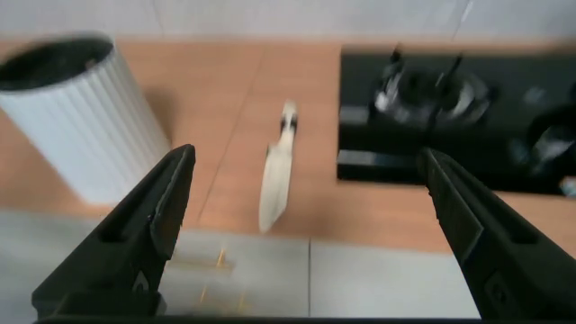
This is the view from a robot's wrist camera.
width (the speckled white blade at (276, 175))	4 centimeters
